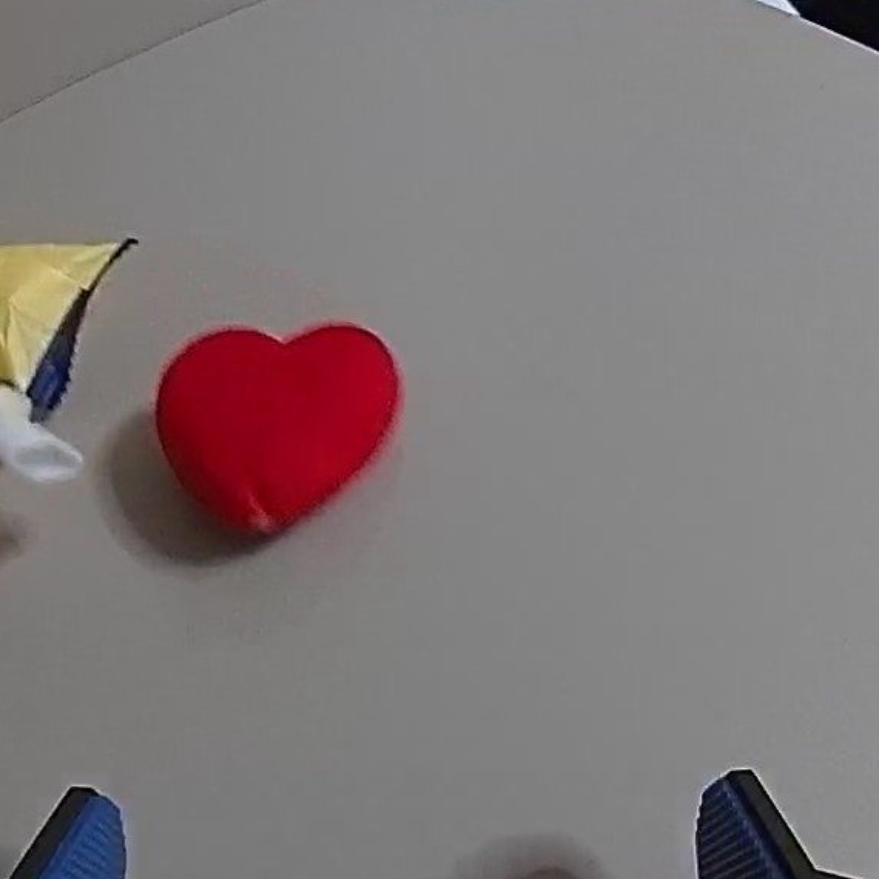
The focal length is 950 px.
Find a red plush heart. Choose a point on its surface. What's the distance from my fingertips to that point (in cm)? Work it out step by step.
Where the fingertips would meet: pixel (417, 816), depth ≈ 12.9 cm
Red plush heart: pixel (276, 424), depth ≈ 16.9 cm
Forward = object depth − fingertip depth = 16.9 − 12.9 = 4.0 cm
Right of the fingertips ≈ -2.5 cm
Down from the fingertips ≈ -6.0 cm
Distance = √(forward² + right² + down²) = √(4.0² + (-2.5)² + (-6.0)²) = 7.6 cm
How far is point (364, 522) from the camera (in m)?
0.18
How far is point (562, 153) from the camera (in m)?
0.25
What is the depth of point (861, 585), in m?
0.16
